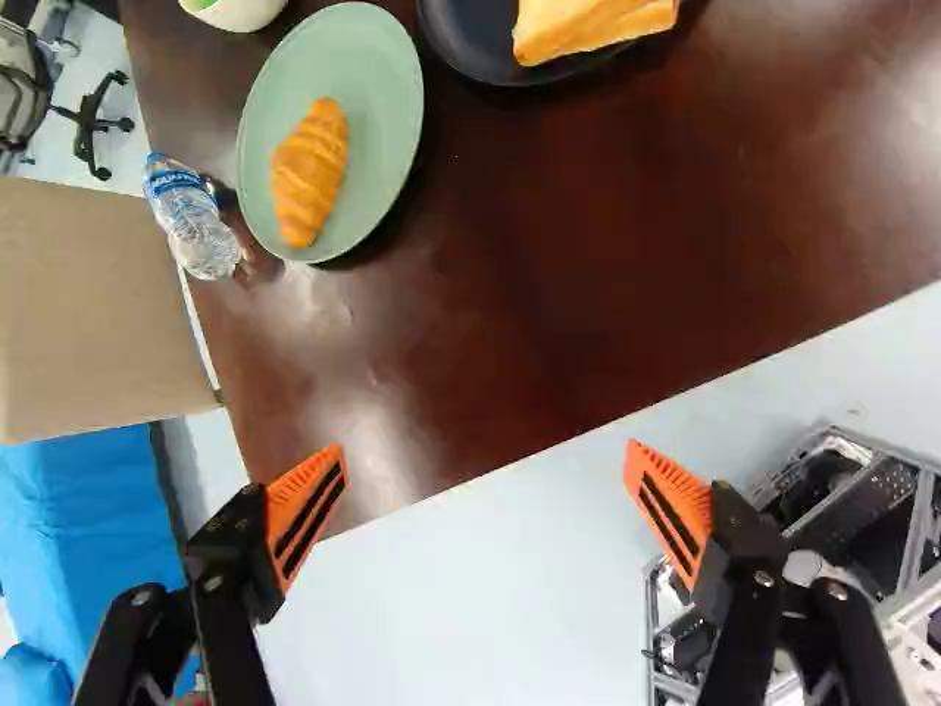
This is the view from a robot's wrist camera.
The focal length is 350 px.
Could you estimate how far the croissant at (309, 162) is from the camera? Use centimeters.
About 33 centimeters.
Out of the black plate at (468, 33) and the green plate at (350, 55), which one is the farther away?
The green plate.
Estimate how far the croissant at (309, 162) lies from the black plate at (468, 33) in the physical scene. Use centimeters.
About 18 centimeters.
